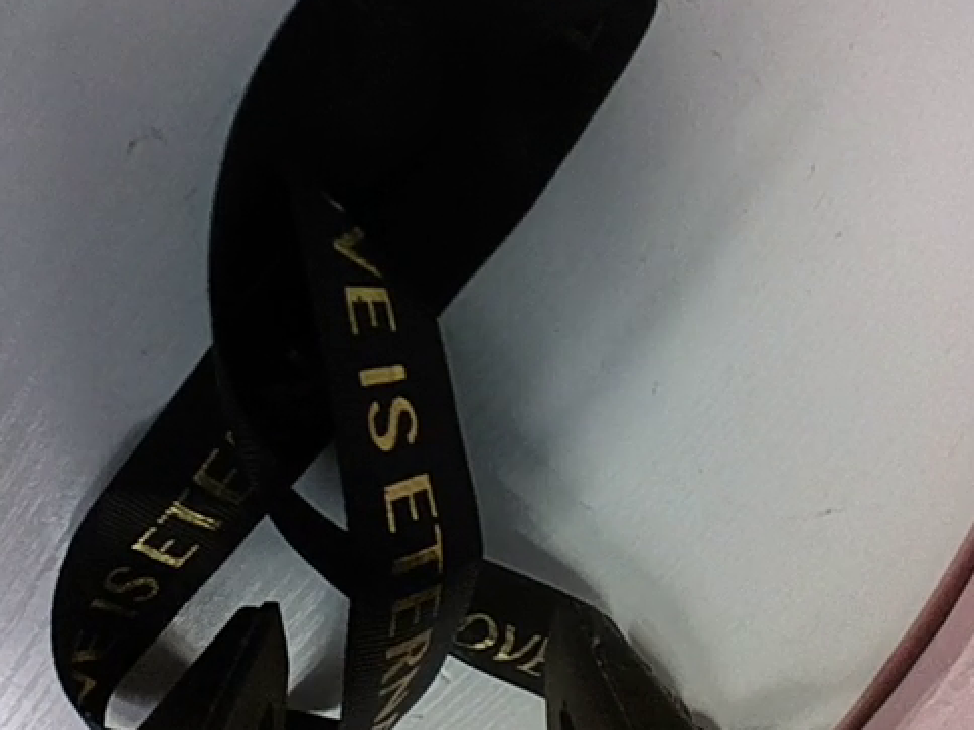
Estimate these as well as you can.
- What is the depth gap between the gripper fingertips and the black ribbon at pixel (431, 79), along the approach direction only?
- About 1.3 inches
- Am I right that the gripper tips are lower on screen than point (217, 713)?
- No
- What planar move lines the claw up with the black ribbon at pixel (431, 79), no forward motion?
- Right: 0.0 inches and up: 2.9 inches
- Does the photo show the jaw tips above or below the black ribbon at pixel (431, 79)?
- Below
